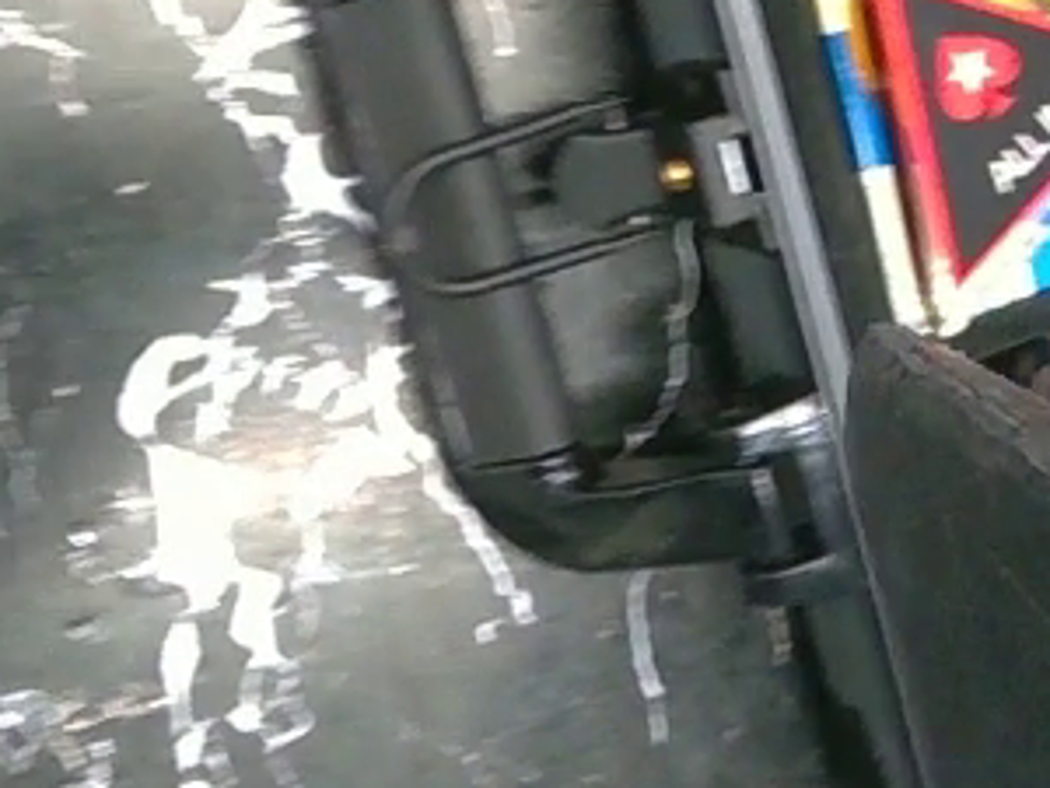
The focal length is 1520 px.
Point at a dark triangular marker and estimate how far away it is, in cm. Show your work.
Location: (1027, 85)
Edges: (956, 287), (1041, 2)
Apparent size = √((1041 − 956)² + (287 − 2)²) = 297 px
Real size ≈ 5.1 cm
Depth = focal length × real size / apparent size = 1520 × 5.1 / 297 = 26.1 cm
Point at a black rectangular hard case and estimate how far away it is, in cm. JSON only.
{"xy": [624, 225], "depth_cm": 27.2}
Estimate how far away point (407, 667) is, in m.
0.29
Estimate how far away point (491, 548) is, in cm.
29.4
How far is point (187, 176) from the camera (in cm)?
27.8
